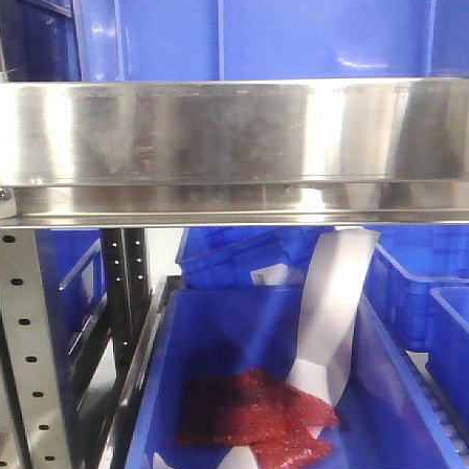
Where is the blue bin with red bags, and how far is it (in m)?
(185, 335), 0.983 m
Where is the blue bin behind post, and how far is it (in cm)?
(76, 288), 111.1 cm
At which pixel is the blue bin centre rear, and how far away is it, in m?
(220, 255), 1.001 m
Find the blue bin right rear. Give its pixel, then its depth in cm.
(405, 262), 142.9 cm
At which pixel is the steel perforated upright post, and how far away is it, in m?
(25, 307), 0.553 m
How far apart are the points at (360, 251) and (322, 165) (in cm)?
60.7
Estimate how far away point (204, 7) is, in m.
0.341
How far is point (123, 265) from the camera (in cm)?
127.7
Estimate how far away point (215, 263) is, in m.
1.003
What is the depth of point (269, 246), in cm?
97.6
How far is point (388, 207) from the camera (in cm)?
38.9
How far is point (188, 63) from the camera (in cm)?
34.8
